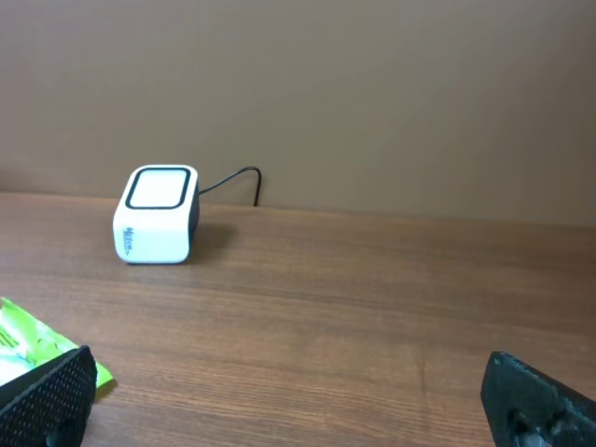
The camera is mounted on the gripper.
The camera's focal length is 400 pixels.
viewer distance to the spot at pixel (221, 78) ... 567 millimetres
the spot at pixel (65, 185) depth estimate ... 677 millimetres
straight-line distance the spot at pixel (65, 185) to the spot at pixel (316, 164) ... 432 millimetres
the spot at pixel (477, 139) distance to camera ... 563 millimetres
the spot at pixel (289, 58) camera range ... 544 millimetres
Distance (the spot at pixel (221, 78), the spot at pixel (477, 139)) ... 368 millimetres
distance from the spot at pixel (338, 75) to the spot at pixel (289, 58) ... 69 millimetres
